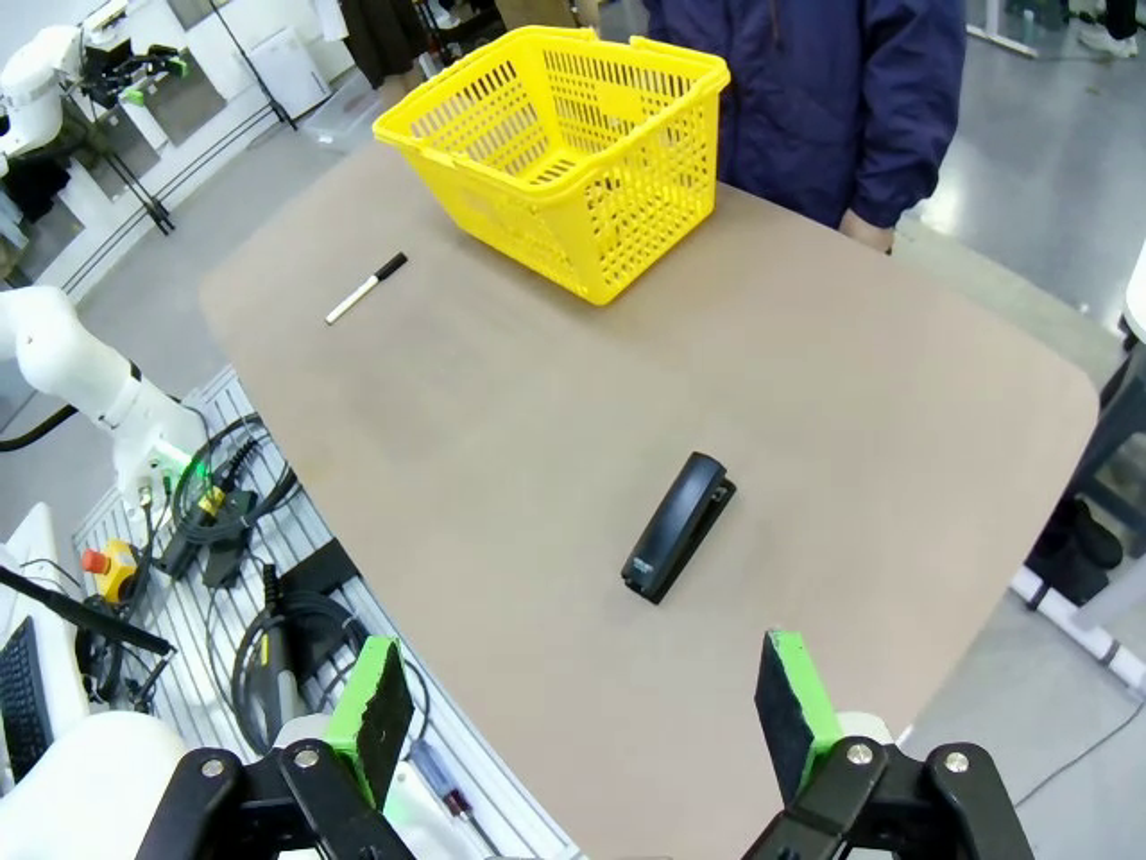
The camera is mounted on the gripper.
<question>Find the depth of the yellow basket. I need it in cm.</question>
<answer>83.3 cm.</answer>
<question>The black stapler: how long in cm?</question>
<answer>11.4 cm.</answer>
